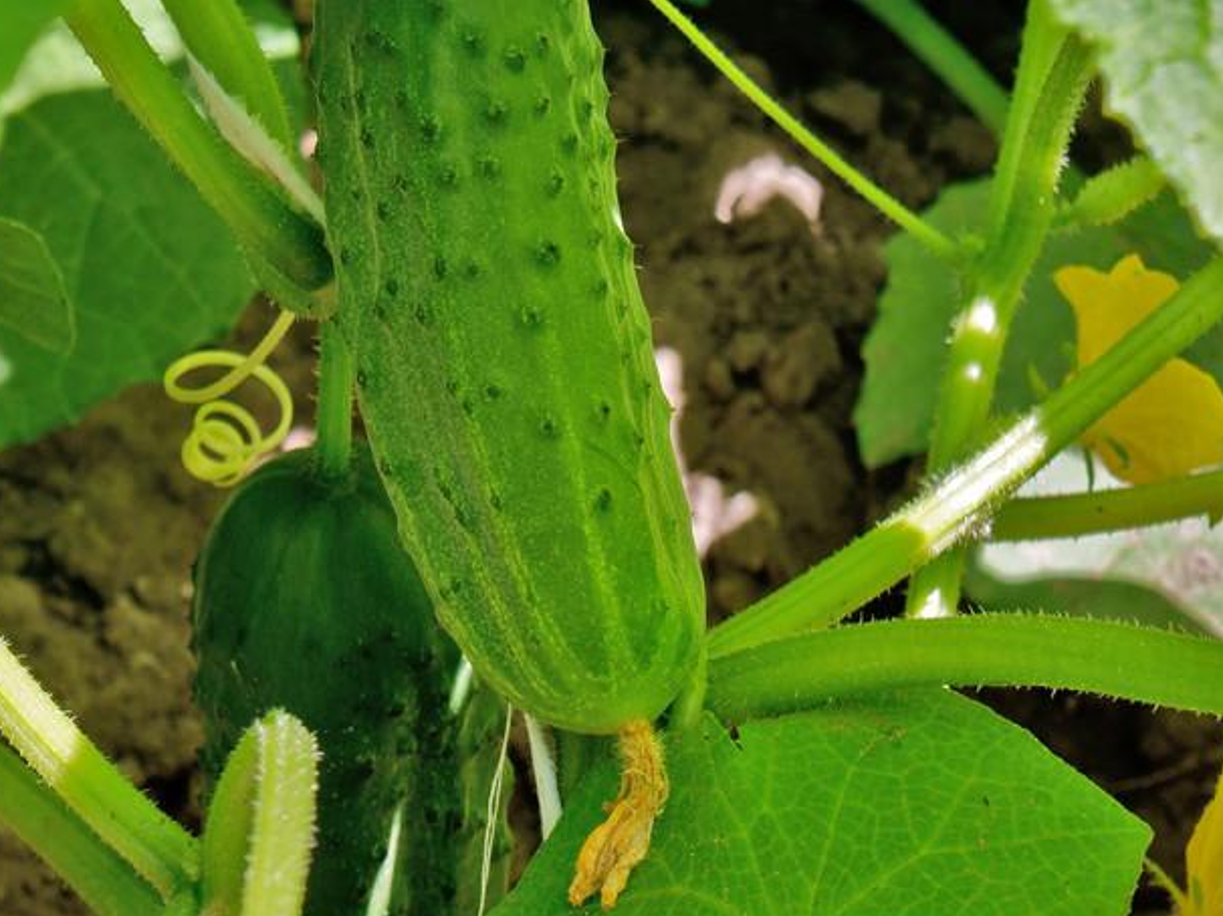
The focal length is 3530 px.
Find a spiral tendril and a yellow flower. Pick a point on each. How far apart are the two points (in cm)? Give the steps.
Spiral tendril: at (695, 35), depth ≈ 50.1 cm
Yellow flower: at (1159, 402), depth ≈ 51.9 cm
Gap across the image ≈ 8.7 cm
Depth gap = 51.9 − 50.1 = 1.8 cm
Distance = √(gap across the image² + depth gap²) = √(8.7² + 1.8²) = 8.9 cm
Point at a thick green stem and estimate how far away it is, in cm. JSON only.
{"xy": [1062, 664], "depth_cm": 41.7}
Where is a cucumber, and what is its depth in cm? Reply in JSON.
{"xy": [501, 289], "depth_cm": 40.4}
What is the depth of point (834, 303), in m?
0.62
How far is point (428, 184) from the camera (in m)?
0.40
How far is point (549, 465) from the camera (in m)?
0.41
